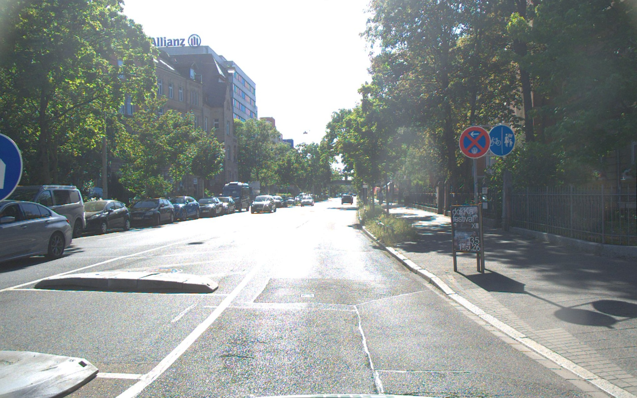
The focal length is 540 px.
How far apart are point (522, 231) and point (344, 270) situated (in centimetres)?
790

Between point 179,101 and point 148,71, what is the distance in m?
45.2

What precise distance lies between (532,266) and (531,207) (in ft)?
20.5

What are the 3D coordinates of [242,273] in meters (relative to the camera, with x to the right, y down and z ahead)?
(-1.61, 1.47, 10.61)

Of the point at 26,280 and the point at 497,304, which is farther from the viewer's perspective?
the point at 26,280

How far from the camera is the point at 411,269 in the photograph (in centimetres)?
1182

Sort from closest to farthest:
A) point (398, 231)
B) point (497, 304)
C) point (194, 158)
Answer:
point (497, 304)
point (398, 231)
point (194, 158)

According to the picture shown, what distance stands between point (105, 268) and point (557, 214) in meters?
11.1

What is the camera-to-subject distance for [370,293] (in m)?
8.51

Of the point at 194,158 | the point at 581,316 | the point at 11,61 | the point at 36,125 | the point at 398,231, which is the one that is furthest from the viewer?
the point at 194,158

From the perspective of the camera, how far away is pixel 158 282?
28.5ft

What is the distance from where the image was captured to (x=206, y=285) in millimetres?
8712

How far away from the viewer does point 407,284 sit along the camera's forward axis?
31.5 ft

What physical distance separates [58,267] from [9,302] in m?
4.37

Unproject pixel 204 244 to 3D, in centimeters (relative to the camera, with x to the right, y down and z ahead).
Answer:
(-359, 141, 1611)

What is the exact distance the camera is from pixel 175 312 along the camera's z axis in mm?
7031

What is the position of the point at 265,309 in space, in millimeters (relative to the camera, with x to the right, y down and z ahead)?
(-779, 1456, 7199)

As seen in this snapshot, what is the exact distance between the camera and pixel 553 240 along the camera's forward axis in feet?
46.4

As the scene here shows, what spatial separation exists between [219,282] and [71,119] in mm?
24332

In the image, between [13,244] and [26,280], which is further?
[13,244]

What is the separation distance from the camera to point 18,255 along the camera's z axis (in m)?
11.8

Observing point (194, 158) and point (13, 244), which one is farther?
point (194, 158)

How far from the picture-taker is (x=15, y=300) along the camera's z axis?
774 centimetres
